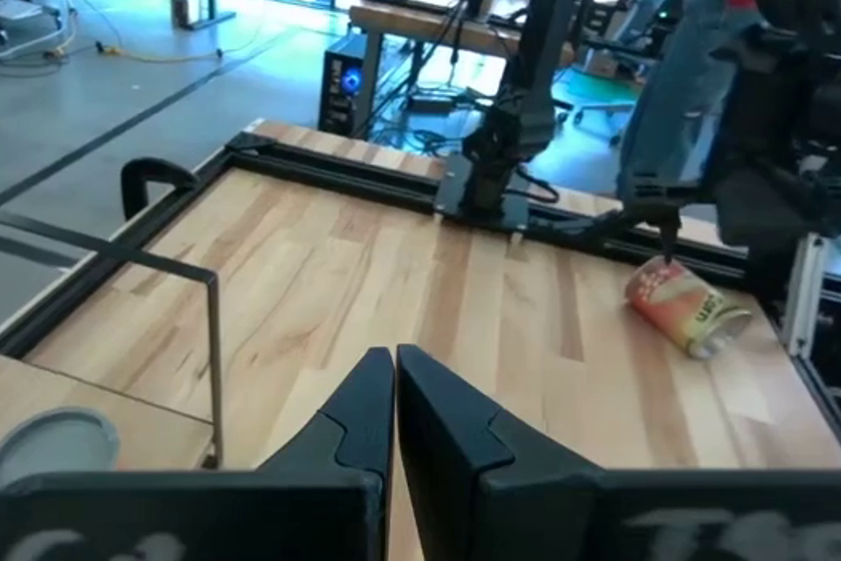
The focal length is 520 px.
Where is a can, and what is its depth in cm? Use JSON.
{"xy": [678, 302], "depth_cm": 55.7}
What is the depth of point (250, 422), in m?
0.42
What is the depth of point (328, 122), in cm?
277.8
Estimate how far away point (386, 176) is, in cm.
76.4
